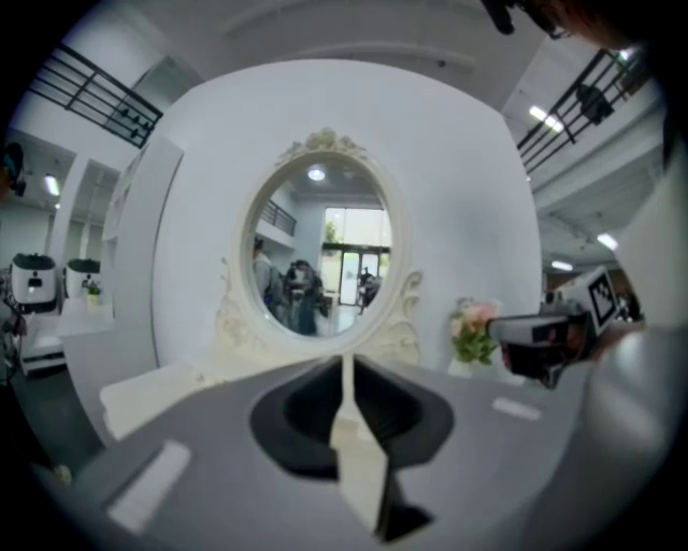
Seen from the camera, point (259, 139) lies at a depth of 53 centimetres.
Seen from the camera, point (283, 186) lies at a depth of 50 centimetres.
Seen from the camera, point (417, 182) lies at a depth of 44 centimetres.
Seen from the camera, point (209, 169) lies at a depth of 58 centimetres.
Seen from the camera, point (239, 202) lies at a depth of 52 centimetres.
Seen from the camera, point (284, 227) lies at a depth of 49 centimetres.
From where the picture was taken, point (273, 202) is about 50 centimetres away.
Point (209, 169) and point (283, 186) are 52 centimetres apart.
